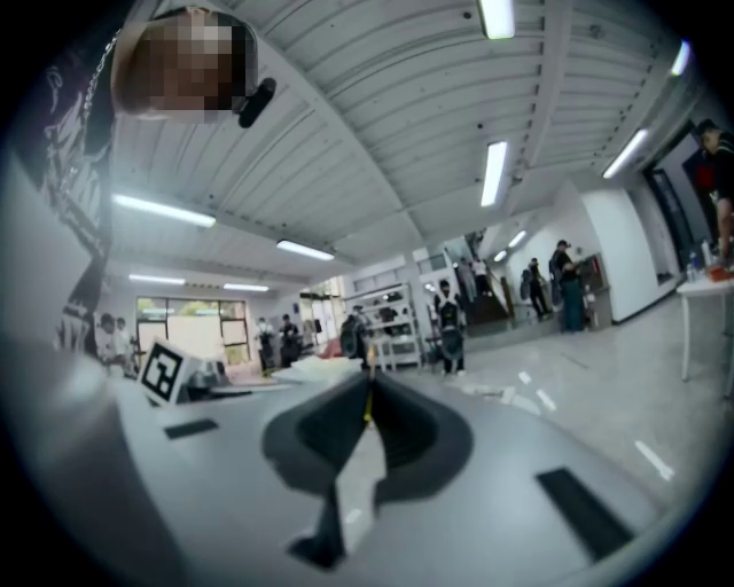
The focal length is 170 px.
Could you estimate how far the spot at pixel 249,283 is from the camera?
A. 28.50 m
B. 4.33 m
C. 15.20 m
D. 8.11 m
B. 4.33 m

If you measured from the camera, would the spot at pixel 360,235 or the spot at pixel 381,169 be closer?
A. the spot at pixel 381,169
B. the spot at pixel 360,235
A. the spot at pixel 381,169

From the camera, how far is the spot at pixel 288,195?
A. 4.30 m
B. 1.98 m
B. 1.98 m

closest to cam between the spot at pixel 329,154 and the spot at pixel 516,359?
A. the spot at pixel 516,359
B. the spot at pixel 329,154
B. the spot at pixel 329,154

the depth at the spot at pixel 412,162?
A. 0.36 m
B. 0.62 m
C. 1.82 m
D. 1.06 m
C. 1.82 m

